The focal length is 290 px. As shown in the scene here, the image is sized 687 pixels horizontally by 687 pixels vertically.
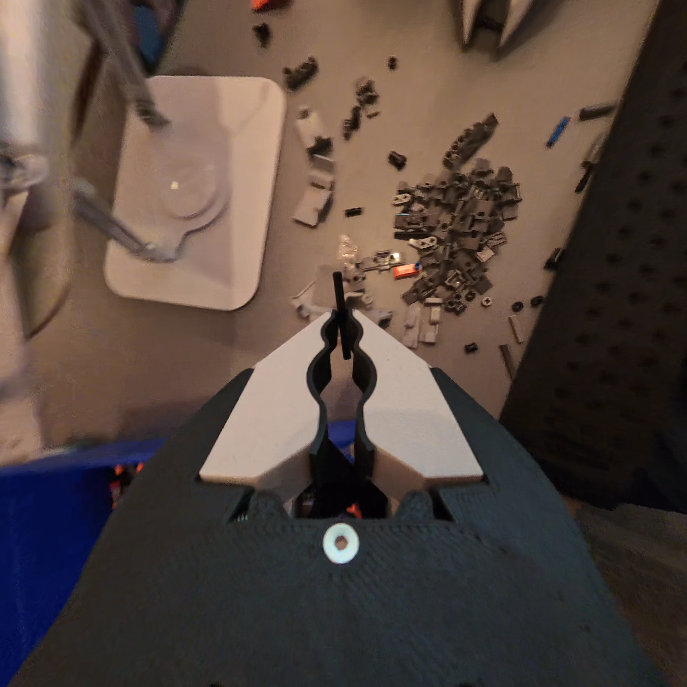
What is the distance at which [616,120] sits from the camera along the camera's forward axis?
23.3 centimetres

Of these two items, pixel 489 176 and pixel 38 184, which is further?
pixel 489 176

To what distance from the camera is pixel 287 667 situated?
0.123 ft

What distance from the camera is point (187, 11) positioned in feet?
0.974

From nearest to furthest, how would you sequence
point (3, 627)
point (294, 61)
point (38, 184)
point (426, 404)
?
point (426, 404) → point (38, 184) → point (3, 627) → point (294, 61)

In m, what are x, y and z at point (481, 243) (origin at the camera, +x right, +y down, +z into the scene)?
(0.114, -0.082, 0.237)

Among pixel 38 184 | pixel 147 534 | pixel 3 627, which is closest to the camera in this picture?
pixel 147 534

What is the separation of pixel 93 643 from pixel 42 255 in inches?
6.00

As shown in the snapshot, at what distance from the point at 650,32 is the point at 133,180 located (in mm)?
475

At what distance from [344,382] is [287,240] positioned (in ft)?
0.481

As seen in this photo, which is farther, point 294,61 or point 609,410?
point 294,61

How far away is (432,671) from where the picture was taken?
0.122 feet

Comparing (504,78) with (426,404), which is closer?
(426,404)

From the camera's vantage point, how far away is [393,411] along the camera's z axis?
0.079m

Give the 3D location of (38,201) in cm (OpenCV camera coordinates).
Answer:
(-12.3, -5.7, 11.7)

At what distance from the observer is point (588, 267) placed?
221 mm

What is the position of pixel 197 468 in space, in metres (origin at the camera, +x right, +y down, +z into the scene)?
(-0.033, 0.028, 0.065)

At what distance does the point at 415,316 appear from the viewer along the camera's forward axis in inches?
10.08

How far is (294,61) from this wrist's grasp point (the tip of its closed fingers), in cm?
29.3

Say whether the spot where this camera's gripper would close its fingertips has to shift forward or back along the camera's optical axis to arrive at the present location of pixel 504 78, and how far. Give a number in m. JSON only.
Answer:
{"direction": "forward", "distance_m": 0.100}

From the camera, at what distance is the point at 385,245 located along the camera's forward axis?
10.42 inches

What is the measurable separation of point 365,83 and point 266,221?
15.4 centimetres

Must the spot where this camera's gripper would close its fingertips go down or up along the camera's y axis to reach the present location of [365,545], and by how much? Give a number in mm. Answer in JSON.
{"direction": "down", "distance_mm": 50}

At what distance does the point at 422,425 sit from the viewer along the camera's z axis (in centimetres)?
7.5

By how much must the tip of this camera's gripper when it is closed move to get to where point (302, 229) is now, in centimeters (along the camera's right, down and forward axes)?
(-4.0, -9.3, 12.4)

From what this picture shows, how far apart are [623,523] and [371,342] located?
1334 mm

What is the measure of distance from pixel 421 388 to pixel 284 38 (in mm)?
376
